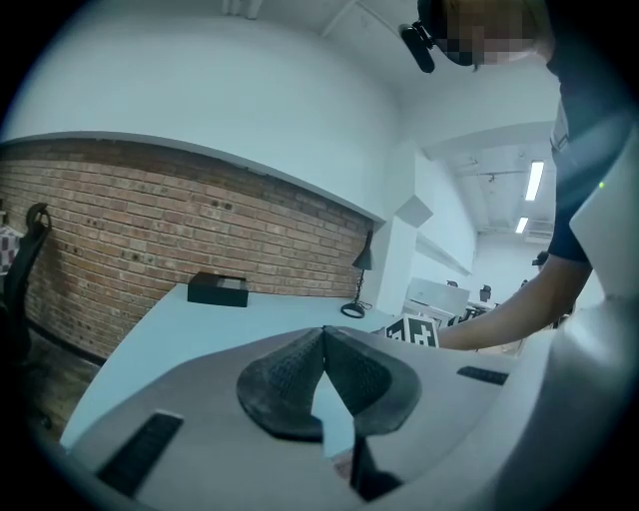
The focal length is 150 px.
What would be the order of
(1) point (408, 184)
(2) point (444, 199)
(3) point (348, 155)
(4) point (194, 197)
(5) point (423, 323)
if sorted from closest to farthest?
(5) point (423, 323) → (4) point (194, 197) → (3) point (348, 155) → (1) point (408, 184) → (2) point (444, 199)

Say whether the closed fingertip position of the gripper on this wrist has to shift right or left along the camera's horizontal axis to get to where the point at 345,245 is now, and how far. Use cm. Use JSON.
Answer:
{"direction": "right", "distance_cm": 17.8}

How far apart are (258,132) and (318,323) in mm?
972

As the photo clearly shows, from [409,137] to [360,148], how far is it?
0.662 m

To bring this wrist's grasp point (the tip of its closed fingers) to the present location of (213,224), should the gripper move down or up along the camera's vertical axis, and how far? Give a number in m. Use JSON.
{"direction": "up", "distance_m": 0.204}

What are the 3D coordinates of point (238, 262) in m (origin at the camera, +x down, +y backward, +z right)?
(0.053, -0.759, -0.450)

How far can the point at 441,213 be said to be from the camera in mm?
1766

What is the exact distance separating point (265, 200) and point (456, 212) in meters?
3.165

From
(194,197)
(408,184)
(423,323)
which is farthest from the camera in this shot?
(408,184)

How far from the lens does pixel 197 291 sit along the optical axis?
496mm

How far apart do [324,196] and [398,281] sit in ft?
3.013

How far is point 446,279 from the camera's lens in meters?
2.488

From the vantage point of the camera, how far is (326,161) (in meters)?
0.815

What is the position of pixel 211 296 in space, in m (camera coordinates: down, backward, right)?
(0.179, -0.527, -0.449)

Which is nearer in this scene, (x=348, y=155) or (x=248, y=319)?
(x=248, y=319)

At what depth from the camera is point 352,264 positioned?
0.844 metres

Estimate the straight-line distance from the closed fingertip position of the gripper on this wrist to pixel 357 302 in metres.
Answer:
0.906

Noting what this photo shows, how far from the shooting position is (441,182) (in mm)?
1750

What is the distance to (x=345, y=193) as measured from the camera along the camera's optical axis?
0.904 m

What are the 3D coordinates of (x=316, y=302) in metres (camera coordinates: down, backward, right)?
(0.310, -0.913, -0.031)

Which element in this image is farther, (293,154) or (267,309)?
(293,154)

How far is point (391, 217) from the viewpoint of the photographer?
43.03 inches

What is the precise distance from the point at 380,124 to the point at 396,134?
0.251 meters

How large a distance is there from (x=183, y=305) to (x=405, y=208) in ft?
4.713

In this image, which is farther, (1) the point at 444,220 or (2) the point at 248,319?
(1) the point at 444,220

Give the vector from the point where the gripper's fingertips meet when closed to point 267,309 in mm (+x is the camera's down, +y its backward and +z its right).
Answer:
(209, -542, -257)

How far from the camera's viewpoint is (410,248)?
123.8cm
